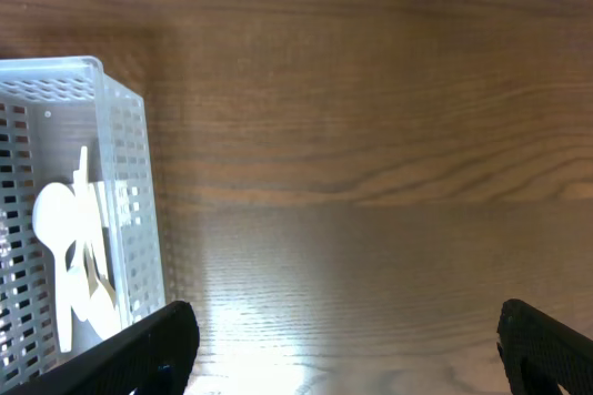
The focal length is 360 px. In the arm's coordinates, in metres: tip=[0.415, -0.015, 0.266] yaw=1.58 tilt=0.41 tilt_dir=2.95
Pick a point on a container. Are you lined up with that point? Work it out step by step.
Container: at (61, 107)
Spot straight below the gripper: (319, 223)
Offset right in the image ≈ -0.249 m
Offset up in the image ≈ 0.113 m
Image right, in the arm's axes = (cos(yaw), sin(yaw)) = (cos(1.58), sin(1.58)) = (-0.009, 1.000)
Image up, in the arm's axes = (-sin(yaw), cos(yaw)) = (-1.000, -0.009)
Move = offset right * image right + offset up * image up = -0.249 * (-0.009, 1.000) + 0.113 * (-1.000, -0.009) = (-0.111, -0.250) m
New position = tip + move = (0.415, -0.015) + (-0.111, -0.250) = (0.304, -0.265) m
Distance to move = sqrt((-0.111)^2 + (-0.250)^2) = 0.274 m
Lined up (within 0.02 m)? 0.274 >= 0.02, so no
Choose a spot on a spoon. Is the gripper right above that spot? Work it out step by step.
Spoon: at (53, 209)
Spot straight below the gripper: (319, 223)
Offset right in the image ≈ -0.254 m
Offset up in the image ≈ 0.015 m
Image right, in the arm's axes = (cos(yaw), sin(yaw)) = (cos(1.58), sin(1.58)) = (-0.009, 1.000)
Image up, in the arm's axes = (-sin(yaw), cos(yaw)) = (-1.000, -0.009)
Move = offset right * image right + offset up * image up = -0.254 * (-0.009, 1.000) + 0.015 * (-1.000, -0.009) = (-0.013, -0.254) m
New position = tip + move = (0.415, -0.015) + (-0.013, -0.254) = (0.402, -0.269) m
Distance to move = sqrt((-0.013)^2 + (-0.254)^2) = 0.254 m
Lined up (within 0.02 m)? 0.254 >= 0.02, so no
